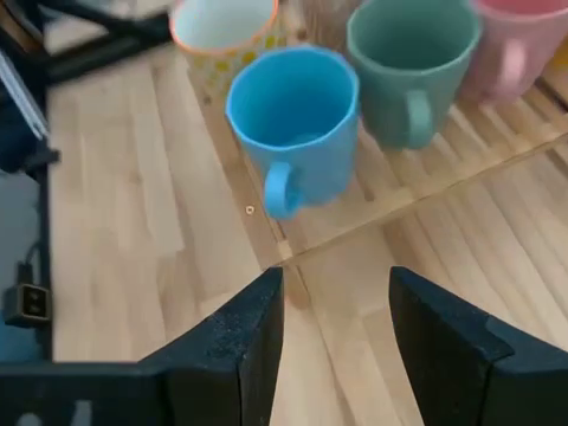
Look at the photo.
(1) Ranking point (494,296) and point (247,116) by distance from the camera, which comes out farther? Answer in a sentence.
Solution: Point (494,296) sits farther back.
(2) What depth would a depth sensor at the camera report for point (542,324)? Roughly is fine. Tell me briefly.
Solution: Roughly 393mm.
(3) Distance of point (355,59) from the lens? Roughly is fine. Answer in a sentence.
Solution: I'd estimate 264mm.
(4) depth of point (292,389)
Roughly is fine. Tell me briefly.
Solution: Estimated at 421mm.
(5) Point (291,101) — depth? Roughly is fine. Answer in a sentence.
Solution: I'd say 302mm.
